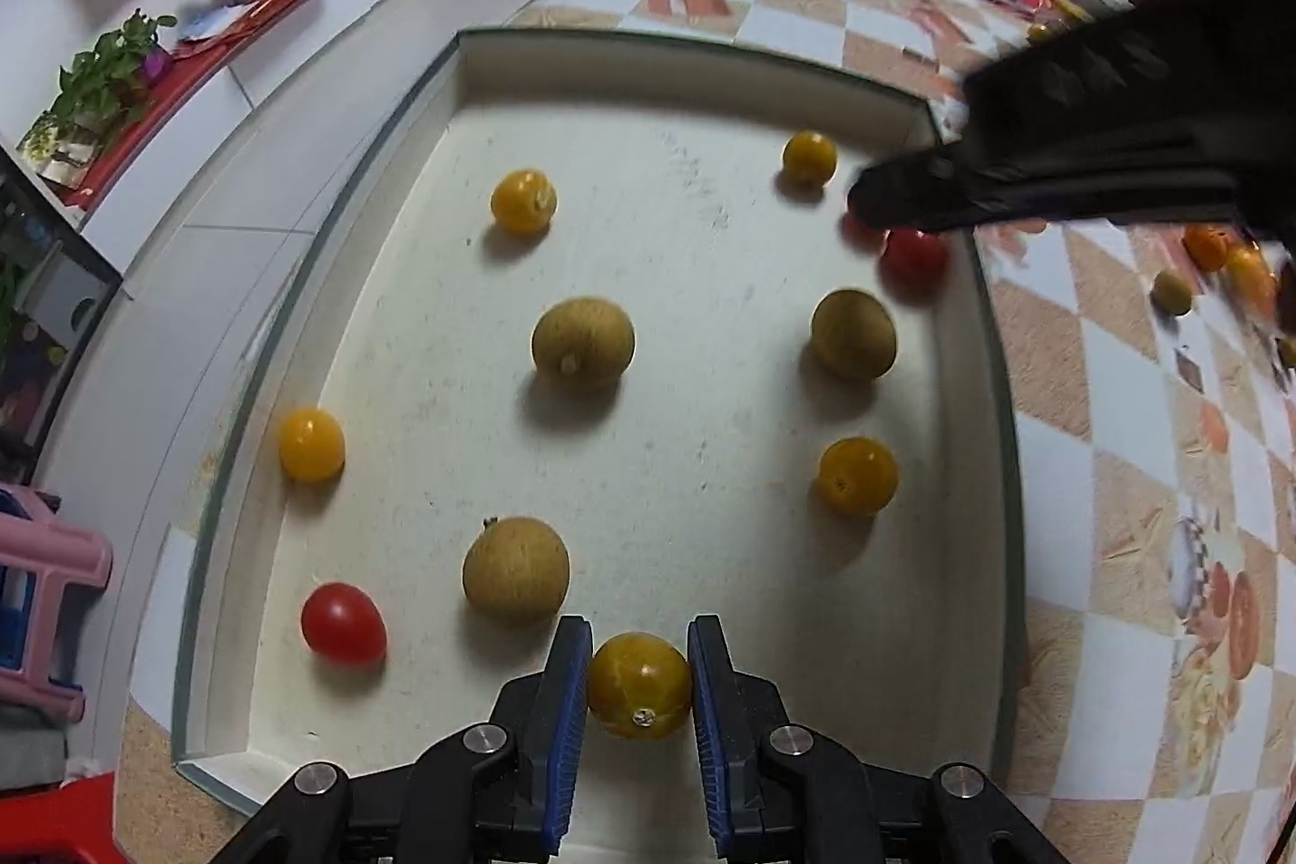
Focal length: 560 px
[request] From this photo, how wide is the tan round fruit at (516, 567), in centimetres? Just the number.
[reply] 2.5
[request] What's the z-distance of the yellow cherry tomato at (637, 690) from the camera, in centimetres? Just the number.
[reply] 10.7
